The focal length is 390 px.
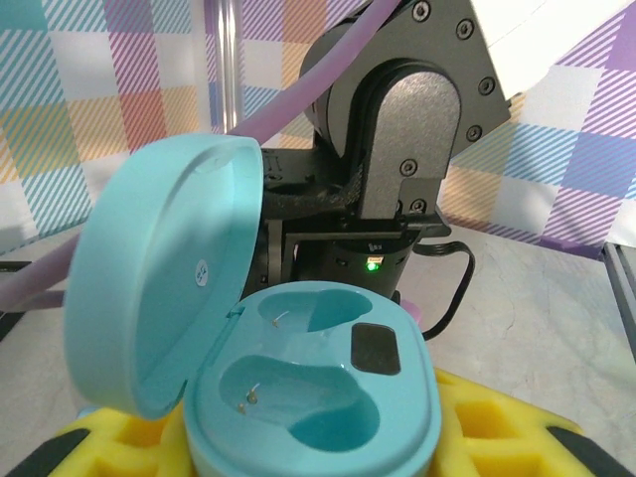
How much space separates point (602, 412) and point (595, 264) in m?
0.303

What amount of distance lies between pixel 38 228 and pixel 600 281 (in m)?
0.780

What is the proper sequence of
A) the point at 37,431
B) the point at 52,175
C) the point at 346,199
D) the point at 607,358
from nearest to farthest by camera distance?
the point at 346,199
the point at 37,431
the point at 607,358
the point at 52,175

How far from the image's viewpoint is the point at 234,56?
2.560ft

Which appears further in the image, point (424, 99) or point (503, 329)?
point (503, 329)

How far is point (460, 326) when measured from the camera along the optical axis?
1.383 feet

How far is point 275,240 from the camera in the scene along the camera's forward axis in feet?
0.538

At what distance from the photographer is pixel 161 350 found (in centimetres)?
6.8

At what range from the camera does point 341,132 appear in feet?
0.477

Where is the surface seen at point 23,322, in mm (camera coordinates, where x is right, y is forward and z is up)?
(-289, 386, -83)

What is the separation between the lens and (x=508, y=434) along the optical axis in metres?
0.064

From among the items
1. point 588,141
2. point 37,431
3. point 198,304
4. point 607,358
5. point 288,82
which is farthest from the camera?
point 288,82

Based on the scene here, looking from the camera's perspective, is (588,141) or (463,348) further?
(588,141)

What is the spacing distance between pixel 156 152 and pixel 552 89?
687 millimetres

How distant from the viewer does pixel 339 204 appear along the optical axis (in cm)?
15.9

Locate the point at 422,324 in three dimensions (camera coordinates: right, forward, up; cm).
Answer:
(12.0, 42.2, -9.2)

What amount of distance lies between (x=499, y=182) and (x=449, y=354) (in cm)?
40.0

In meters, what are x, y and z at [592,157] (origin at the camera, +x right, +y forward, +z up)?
(0.431, 0.593, 0.126)

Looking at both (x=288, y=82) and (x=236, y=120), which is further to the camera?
(x=236, y=120)

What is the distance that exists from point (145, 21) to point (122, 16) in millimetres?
44

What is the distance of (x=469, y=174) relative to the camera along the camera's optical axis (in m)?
0.683

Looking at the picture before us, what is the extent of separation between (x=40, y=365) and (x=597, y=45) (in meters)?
0.770

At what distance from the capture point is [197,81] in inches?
29.87
